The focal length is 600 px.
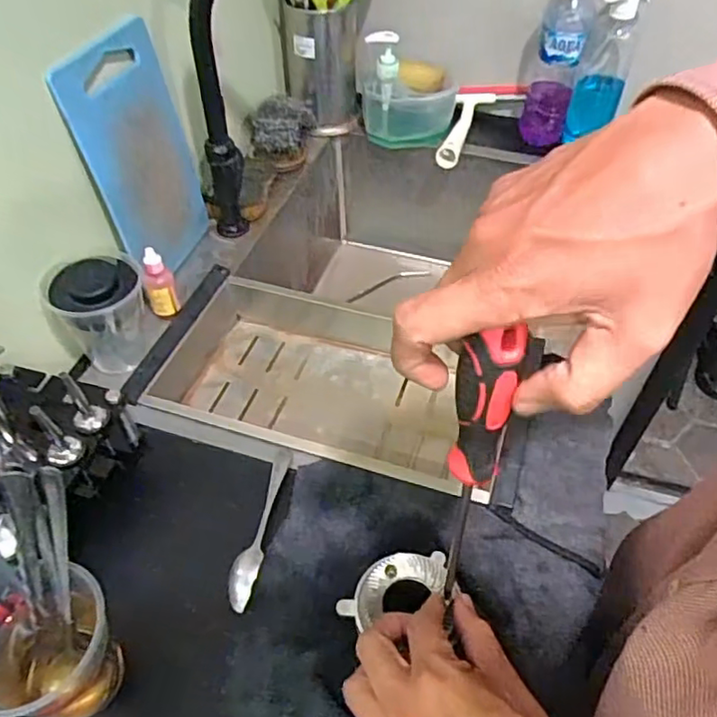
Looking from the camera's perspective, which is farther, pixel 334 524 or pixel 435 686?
pixel 334 524

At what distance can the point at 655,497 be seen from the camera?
1.560 metres

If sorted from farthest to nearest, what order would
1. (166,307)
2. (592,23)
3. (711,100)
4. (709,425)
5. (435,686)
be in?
1. (709,425)
2. (592,23)
3. (166,307)
4. (435,686)
5. (711,100)

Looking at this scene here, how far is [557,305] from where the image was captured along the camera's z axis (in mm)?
234

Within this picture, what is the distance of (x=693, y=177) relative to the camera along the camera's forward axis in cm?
22.3

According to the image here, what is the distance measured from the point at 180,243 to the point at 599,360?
57.4 cm

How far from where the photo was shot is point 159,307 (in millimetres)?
640

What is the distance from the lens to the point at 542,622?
442 mm

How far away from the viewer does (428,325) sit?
247 mm

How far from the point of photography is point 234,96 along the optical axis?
32.72 inches

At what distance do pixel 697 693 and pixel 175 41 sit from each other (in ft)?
2.462

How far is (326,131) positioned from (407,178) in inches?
5.63

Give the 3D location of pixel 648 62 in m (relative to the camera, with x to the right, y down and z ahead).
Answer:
(0.585, -0.595, 1.233)

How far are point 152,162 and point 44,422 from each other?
31.5 centimetres

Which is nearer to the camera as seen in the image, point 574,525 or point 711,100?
point 711,100

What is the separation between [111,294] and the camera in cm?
54.2

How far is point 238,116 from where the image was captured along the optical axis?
844 millimetres

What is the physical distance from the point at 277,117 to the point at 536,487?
588 millimetres

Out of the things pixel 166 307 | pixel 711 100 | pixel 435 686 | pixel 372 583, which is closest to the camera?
pixel 711 100

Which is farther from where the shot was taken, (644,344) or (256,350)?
(256,350)

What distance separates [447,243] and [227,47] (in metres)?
0.445

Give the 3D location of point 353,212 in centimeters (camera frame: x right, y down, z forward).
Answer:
(-0.9, -24.4, 102.1)

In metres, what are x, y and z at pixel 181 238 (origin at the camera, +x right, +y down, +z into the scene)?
(-0.205, -0.139, 0.707)
